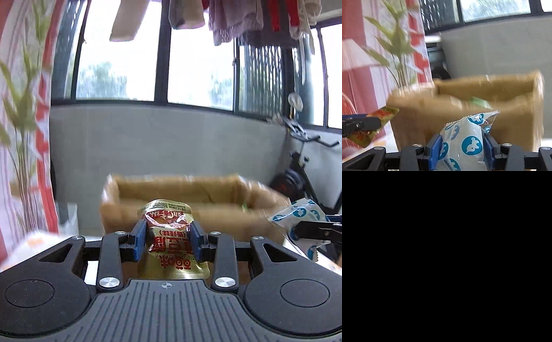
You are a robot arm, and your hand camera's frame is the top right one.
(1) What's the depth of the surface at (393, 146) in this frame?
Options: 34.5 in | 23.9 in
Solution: 23.9 in
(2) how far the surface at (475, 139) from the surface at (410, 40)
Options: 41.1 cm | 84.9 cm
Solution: 84.9 cm
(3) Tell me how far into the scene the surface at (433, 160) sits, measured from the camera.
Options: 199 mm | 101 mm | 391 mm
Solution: 101 mm
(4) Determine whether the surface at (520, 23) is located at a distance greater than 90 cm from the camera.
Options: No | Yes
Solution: Yes
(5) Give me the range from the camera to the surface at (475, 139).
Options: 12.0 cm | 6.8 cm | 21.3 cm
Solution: 12.0 cm
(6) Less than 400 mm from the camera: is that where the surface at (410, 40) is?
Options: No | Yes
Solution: No
